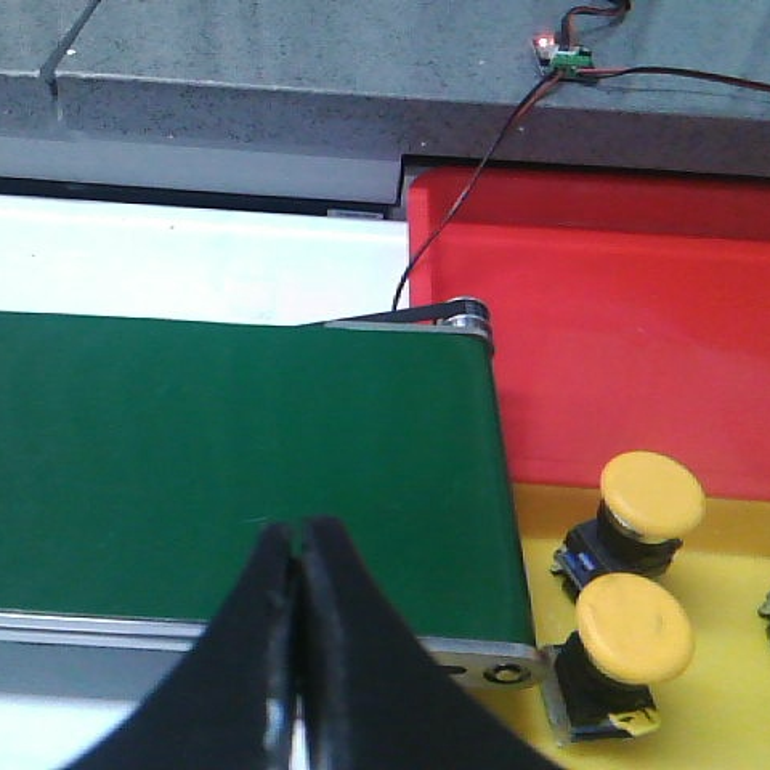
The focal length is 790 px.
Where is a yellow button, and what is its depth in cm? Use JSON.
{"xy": [634, 629], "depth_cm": 26.2}
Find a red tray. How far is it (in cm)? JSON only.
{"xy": [648, 300], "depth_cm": 48.6}
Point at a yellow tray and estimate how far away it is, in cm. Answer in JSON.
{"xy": [735, 713], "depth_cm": 31.7}
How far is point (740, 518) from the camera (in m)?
0.356
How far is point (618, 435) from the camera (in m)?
0.411
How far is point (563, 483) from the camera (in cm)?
35.5
